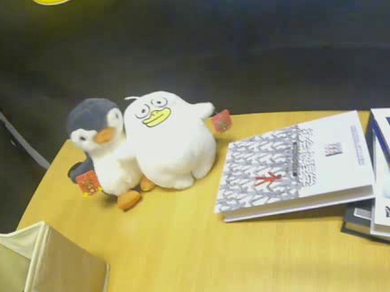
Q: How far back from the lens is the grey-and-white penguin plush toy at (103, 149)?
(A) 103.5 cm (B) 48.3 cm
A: (B)
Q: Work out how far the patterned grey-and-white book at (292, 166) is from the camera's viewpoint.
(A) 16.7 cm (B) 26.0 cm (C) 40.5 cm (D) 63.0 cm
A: (C)
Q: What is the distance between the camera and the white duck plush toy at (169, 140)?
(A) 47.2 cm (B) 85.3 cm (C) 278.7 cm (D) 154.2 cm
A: (A)
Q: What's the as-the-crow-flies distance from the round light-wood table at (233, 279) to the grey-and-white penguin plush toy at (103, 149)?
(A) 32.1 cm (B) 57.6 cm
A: (A)
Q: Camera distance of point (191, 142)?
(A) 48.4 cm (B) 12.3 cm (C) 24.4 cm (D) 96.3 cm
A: (A)
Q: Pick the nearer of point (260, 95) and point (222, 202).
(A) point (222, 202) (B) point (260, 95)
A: (A)
